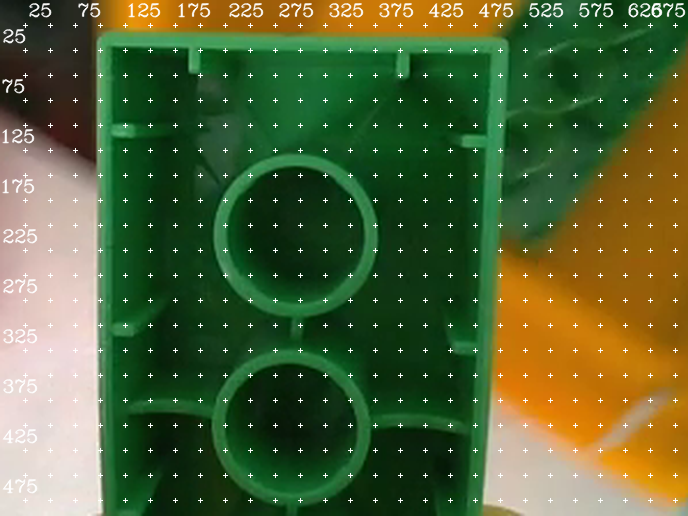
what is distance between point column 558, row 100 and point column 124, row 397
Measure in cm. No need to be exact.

About 12 cm apart.

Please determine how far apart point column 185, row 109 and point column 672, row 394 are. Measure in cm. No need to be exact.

10 cm or so.

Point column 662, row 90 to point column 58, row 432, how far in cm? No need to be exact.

15 cm

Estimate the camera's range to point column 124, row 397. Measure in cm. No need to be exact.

Around 8 cm.

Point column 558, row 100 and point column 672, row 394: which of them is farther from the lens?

Farther: point column 558, row 100

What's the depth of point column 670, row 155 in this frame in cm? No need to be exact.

That's 19 cm.

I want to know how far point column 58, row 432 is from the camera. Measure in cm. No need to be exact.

I'd estimate 21 cm.

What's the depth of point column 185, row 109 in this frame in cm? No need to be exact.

Its depth is about 8 cm.

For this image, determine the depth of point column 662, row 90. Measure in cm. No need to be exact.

I'd estimate 19 cm.

